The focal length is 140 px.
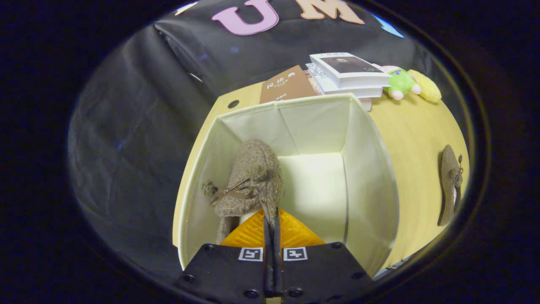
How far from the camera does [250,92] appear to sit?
532 millimetres

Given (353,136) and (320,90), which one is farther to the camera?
(320,90)

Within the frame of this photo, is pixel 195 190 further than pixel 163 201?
No

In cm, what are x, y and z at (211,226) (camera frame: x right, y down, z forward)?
(-8.9, 11.4, 16.0)

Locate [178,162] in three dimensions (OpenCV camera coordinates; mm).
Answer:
(-511, 33, 619)

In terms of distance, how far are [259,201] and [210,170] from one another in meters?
0.10

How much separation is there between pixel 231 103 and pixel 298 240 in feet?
1.99

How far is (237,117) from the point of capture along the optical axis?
19.9cm

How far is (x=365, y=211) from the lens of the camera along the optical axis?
12.6cm

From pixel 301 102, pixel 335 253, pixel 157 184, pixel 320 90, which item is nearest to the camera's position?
pixel 335 253

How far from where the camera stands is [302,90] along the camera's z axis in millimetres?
300

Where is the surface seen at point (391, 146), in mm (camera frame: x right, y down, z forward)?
(269, -28, 228)

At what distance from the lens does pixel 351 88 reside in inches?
9.85

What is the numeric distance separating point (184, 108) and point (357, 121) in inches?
32.09

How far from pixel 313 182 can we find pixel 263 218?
0.508 ft

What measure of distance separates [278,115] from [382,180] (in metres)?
0.16

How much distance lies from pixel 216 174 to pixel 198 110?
0.71 meters

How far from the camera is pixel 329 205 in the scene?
0.22m

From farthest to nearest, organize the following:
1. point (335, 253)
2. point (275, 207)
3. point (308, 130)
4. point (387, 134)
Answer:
point (387, 134), point (308, 130), point (275, 207), point (335, 253)

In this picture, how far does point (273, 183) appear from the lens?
0.14 metres

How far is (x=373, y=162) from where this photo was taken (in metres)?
0.11

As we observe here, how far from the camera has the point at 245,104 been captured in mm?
495

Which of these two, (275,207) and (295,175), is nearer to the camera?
(275,207)
